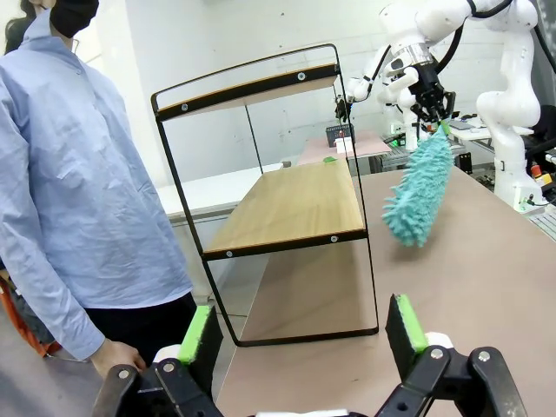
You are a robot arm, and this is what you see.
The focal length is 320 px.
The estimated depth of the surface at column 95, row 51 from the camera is 172 centimeters.
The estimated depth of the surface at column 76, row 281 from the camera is 49 centimeters.
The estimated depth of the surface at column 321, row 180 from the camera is 56 centimeters.
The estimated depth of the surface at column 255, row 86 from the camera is 30 centimeters.
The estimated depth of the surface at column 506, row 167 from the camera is 81 centimeters.
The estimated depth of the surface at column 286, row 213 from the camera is 45 centimeters.
